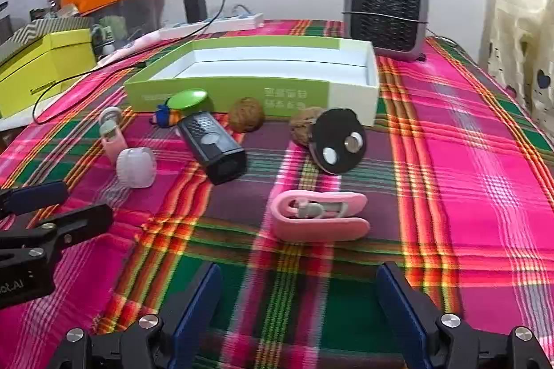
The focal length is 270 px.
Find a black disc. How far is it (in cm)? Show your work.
Location: (339, 139)
Opposite edges: (321, 114), (353, 168)
Apparent size = sqrt((353 - 321)**2 + (168 - 114)**2) = 63 px
Real size ~ 4.0 cm
Distance = focal length * real size / apparent size = 270 * 4.0 / 63 = 17.1 cm
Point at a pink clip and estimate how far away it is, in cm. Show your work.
Location: (304, 215)
Opposite edges: (319, 192), (319, 242)
Apparent size = 242 - 192 = 50 px
Real size ~ 2.5 cm
Distance = focal length * real size / apparent size = 270 * 2.5 / 50 = 13.5 cm
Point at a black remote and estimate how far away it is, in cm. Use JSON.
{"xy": [220, 155], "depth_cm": 15.3}
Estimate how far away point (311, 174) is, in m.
0.174
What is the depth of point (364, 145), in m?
0.179
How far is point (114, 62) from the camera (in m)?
0.416
